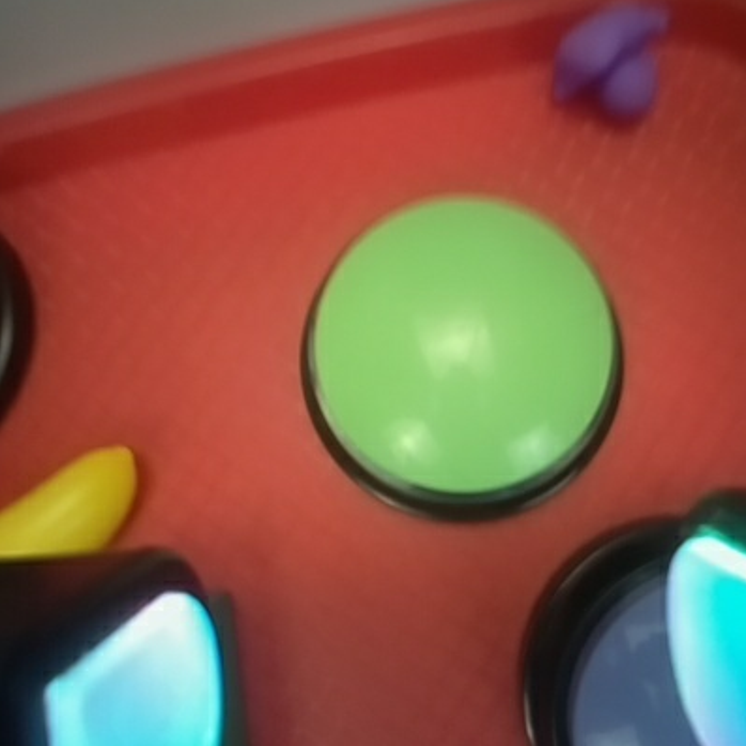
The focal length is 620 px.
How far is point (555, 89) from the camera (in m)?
0.185
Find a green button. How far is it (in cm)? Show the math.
Position in the image: (463, 350)
Edge pixels: (342, 256), (584, 452)
Span in the image = sqrt((584 - 342)^2 + (452 - 256)^2) = 311 px
Physical span: about 7.4 cm
Distance = focal length * physical span / span in the image = 620 * 7.4 / 311 = 14.8 cm
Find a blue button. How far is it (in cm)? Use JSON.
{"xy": [630, 713], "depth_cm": 13.4}
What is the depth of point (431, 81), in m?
0.191
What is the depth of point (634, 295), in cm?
18.1
